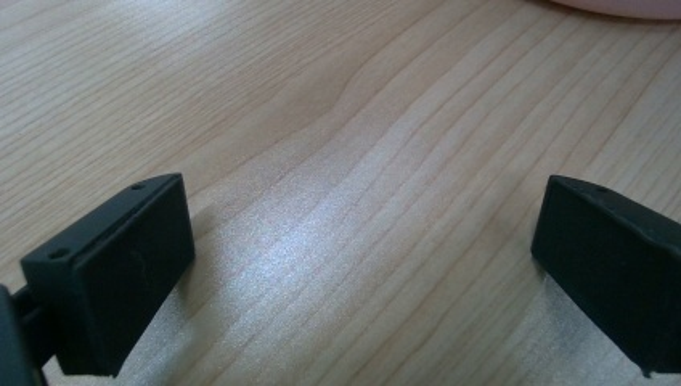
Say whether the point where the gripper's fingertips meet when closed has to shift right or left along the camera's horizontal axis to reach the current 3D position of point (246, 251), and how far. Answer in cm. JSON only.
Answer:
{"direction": "left", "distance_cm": 3.7}

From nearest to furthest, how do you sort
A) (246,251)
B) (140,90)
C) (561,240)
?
(561,240)
(246,251)
(140,90)

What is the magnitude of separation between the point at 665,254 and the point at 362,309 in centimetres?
6.5

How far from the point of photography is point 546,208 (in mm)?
84

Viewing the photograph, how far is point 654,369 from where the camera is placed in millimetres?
61

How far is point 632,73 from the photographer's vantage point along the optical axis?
0.128 metres

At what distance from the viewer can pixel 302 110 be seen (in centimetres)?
12.0

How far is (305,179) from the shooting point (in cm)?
11.0

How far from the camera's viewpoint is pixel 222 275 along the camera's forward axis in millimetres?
99

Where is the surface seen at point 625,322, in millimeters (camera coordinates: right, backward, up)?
(54, -65, -24)

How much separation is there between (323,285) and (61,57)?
0.415ft

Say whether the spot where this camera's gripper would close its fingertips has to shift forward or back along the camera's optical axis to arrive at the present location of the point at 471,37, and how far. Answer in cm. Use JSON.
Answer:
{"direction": "forward", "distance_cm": 2.2}

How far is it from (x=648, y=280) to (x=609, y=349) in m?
0.044

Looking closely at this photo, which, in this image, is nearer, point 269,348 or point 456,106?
point 269,348

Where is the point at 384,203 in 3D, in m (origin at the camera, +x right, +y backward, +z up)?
(0.014, -0.107, -0.003)

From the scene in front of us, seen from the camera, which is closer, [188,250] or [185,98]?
[188,250]

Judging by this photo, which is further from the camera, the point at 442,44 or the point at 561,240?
the point at 442,44

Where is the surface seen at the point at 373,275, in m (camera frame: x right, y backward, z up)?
(0.009, -0.099, -0.023)

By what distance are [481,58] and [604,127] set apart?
0.049m

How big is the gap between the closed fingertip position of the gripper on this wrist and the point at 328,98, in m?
0.039

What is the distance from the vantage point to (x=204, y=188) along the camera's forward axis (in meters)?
0.109

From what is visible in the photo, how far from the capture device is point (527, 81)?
12.6cm

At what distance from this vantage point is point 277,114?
0.119 meters

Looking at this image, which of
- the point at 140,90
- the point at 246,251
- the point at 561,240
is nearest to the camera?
the point at 561,240

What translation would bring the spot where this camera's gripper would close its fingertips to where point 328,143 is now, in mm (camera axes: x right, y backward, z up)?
(-14, -4, 18)

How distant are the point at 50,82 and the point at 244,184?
82mm

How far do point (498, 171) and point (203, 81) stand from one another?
10.6 cm
